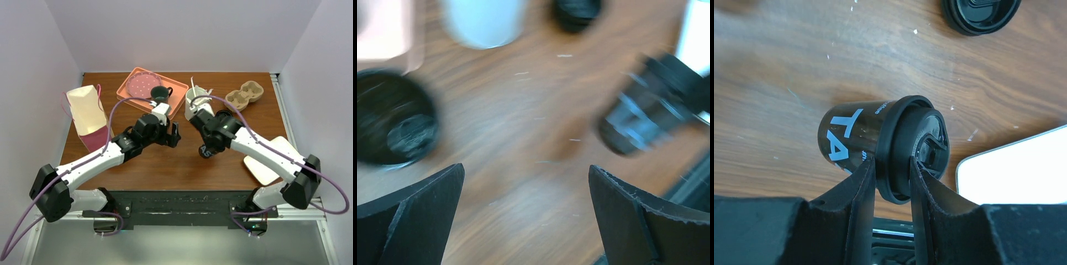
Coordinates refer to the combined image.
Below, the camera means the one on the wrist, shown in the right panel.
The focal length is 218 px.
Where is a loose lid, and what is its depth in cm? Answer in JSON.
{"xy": [981, 14], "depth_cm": 26.7}
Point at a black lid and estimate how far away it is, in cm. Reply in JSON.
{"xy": [919, 147], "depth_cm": 15.4}
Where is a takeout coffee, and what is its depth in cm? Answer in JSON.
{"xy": [855, 135], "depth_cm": 16.7}
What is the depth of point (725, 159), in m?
0.279
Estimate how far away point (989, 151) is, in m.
0.336
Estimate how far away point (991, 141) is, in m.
0.365
